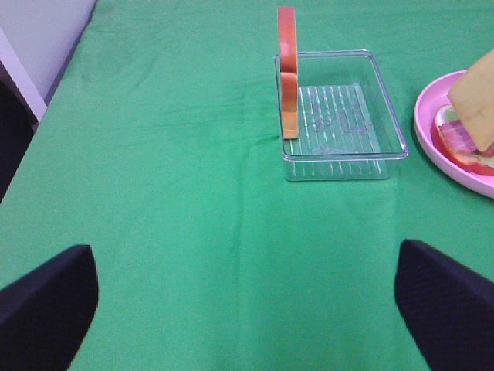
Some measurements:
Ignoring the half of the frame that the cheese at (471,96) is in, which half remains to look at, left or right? Left.
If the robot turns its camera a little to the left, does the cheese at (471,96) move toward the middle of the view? No.
